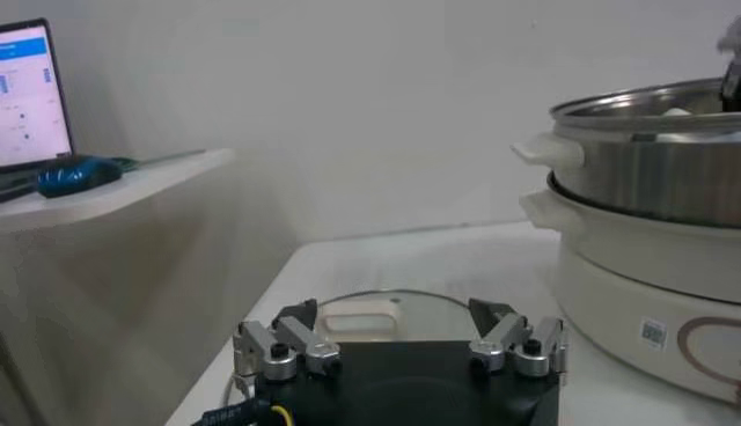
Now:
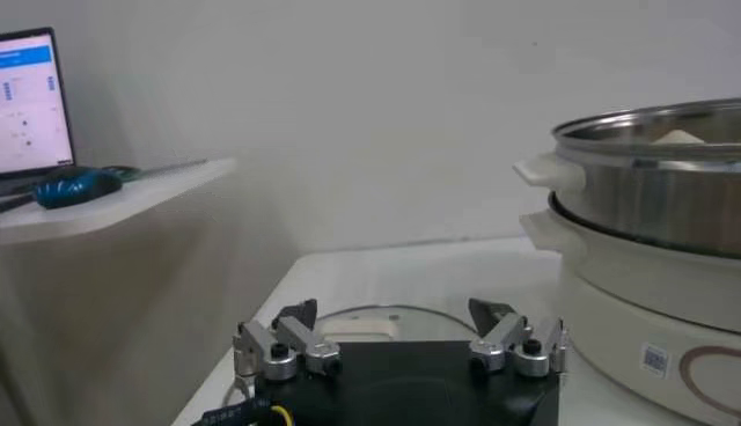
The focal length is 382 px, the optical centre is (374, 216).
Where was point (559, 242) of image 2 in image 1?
[558, 221]
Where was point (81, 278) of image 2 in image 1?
[83, 271]
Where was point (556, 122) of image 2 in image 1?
[553, 102]
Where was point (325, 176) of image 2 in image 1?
[324, 164]
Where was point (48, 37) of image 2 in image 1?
[42, 29]
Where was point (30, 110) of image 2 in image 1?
[27, 103]
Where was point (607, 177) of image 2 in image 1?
[605, 153]
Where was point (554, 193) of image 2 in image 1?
[552, 173]
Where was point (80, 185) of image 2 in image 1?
[80, 174]
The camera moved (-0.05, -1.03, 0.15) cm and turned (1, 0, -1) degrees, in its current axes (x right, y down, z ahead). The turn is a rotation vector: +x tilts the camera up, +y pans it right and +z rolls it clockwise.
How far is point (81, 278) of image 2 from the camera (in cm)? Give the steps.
Same point in image 1: (83, 271)
Lens distortion: small
Corrected for the turn = (83, 271) rotated by (-1, 0, 1) degrees = (81, 273)
Parallax in y = 273 - 278 = -5 px, too small to triangulate
Estimated depth ~ 81.4 cm
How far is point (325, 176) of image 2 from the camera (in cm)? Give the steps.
Same point in image 1: (324, 164)
Lens distortion: small
Corrected for the turn = (324, 164) rotated by (-1, 0, 1) degrees = (325, 170)
Parallax in y = 170 - 176 = -6 px, too small to triangulate
Estimated depth ~ 70.3 cm
